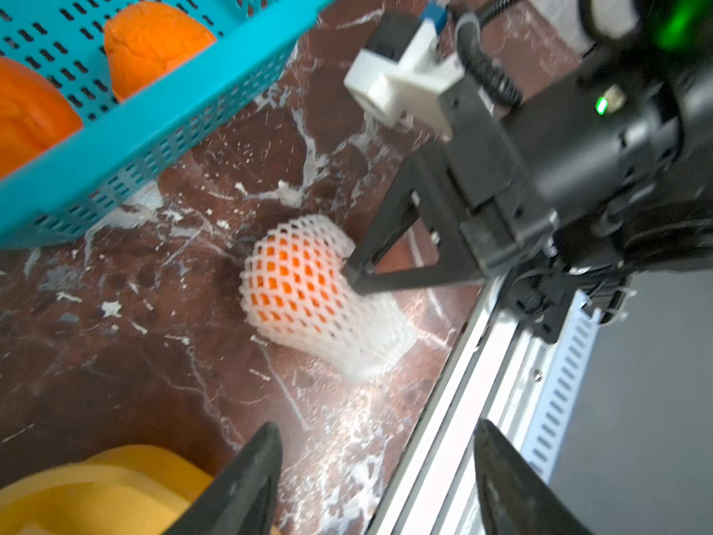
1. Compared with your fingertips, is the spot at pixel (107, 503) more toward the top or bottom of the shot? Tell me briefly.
The spot at pixel (107, 503) is nearer the bottom of the shot than the fingertips.
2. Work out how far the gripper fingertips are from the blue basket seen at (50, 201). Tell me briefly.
approx 13.2 centimeters
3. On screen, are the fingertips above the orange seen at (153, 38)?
No.
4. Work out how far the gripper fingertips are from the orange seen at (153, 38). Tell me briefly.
approx 21.1 centimeters
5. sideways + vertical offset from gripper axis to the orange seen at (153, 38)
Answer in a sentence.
You'd move 11.7 centimeters left and 11.7 centimeters up.
